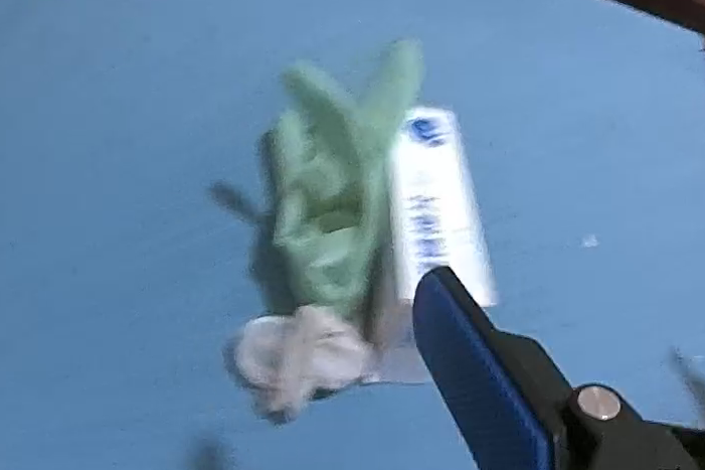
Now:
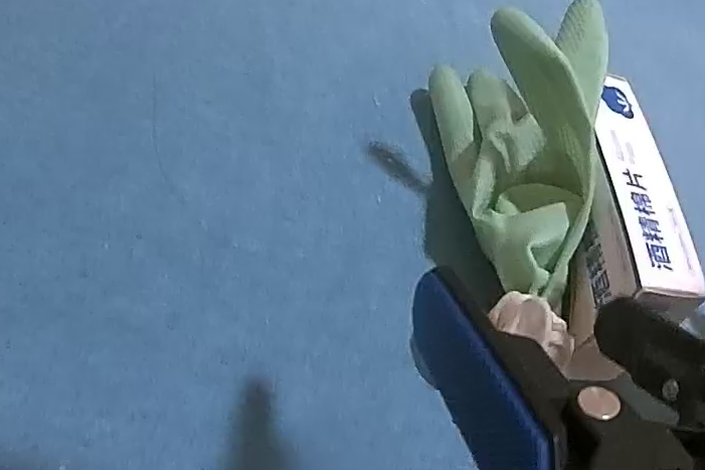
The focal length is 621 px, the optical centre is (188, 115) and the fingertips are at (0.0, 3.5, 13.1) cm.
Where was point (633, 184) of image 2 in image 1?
[420, 208]
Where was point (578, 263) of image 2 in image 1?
[382, 278]
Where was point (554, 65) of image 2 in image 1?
[333, 110]
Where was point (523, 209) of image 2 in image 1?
[323, 234]
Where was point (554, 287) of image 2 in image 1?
[350, 300]
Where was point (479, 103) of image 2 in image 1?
[302, 143]
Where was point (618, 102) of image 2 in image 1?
[428, 132]
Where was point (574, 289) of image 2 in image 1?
[378, 300]
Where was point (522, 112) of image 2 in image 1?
[319, 150]
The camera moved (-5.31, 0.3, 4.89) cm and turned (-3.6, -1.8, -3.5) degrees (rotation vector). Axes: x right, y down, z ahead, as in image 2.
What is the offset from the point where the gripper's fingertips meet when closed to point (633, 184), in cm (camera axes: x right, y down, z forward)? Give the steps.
In image 1: (420, 208)
Lens distortion: too large to triangulate
Depth ≈ 16.0 cm
Right of the camera ≈ 14.2 cm
Down from the camera ≈ 2.2 cm
Offset = (right, down, depth) - fingertips = (14.2, 2.2, 16.0) - (0.0, 3.5, 13.1) = (14.2, -1.3, 2.9) cm
Between the fingers? no
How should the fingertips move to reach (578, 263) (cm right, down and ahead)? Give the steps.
In image 1: (382, 278)
Lens distortion: too large to triangulate
Depth ≈ 16.5 cm
Right of the camera ≈ 12.4 cm
Down from the camera ≈ 4.7 cm
Offset = (right, down, depth) - fingertips = (12.4, 4.7, 16.5) - (0.0, 3.5, 13.1) = (12.4, 1.2, 3.4) cm
Between the fingers? no
